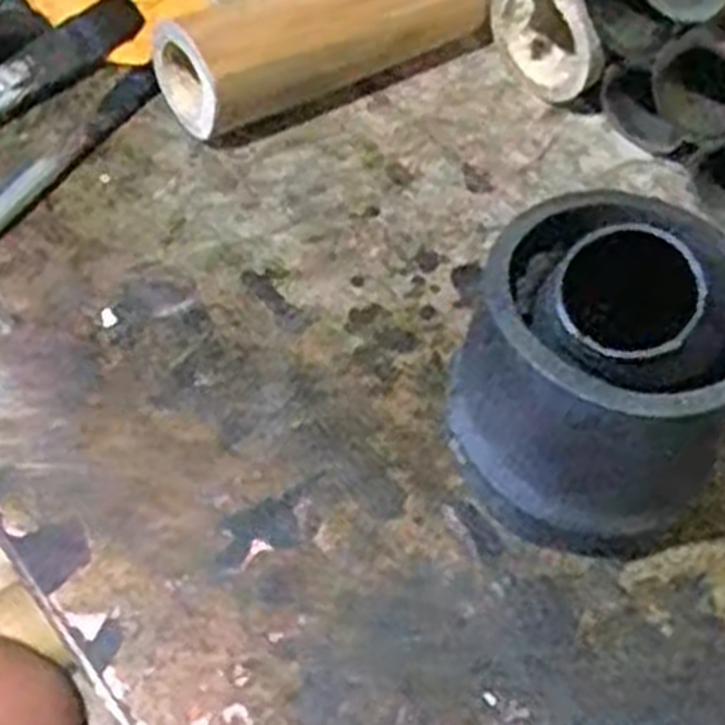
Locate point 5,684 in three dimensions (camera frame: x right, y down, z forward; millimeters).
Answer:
(-164, 148, 510)

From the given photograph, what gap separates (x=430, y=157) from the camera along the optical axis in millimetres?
575

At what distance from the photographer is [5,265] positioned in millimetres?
510

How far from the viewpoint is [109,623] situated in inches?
16.31

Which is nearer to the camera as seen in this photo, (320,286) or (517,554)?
(517,554)

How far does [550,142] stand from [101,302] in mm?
252

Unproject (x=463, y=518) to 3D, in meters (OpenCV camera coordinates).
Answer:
(0.041, 0.063, 0.456)

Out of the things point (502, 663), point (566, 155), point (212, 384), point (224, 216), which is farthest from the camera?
point (566, 155)

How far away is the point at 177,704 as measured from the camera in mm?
399

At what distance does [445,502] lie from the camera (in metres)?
0.459

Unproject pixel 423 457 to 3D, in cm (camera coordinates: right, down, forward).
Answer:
(2.5, 4.0, 47.0)

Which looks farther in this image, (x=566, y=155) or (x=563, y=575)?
(x=566, y=155)

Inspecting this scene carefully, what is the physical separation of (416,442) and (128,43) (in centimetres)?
28.2

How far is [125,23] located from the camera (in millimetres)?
601

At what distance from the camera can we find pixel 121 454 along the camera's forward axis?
0.459 metres

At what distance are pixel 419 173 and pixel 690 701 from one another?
28.1cm

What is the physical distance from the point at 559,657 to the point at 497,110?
30.5 cm

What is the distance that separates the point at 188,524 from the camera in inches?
17.38

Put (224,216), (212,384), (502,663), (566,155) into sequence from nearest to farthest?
(502,663) → (212,384) → (224,216) → (566,155)

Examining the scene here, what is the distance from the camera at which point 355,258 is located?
529 millimetres

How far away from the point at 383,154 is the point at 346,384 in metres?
0.146

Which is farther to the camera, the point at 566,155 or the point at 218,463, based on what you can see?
the point at 566,155

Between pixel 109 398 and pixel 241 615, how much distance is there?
0.115m
